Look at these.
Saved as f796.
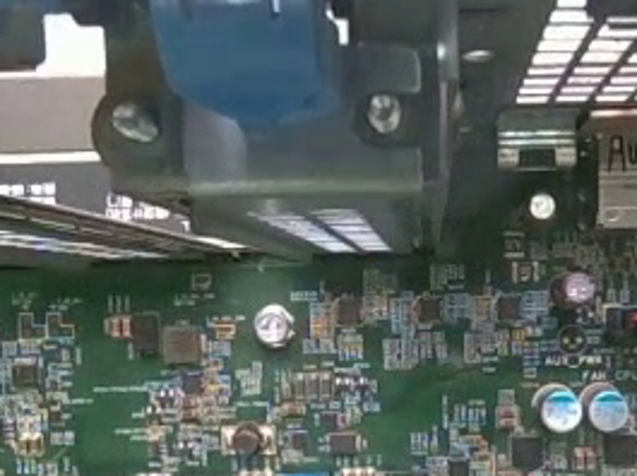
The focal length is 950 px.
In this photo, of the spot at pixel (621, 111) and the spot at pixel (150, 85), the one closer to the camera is the spot at pixel (150, 85).
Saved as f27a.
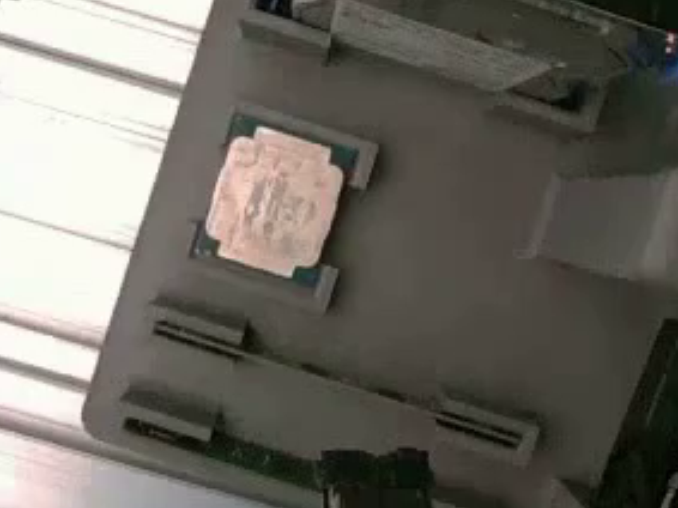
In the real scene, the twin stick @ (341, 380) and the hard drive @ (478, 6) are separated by 166 mm, point to point.
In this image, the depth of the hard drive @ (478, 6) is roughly 229 mm.
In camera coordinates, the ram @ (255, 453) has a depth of 355 mm.
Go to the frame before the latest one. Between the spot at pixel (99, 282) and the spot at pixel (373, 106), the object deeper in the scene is the spot at pixel (99, 282).
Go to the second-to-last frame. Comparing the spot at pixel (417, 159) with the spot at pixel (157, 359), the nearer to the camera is the spot at pixel (417, 159).
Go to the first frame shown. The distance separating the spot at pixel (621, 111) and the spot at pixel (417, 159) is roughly 81 mm.
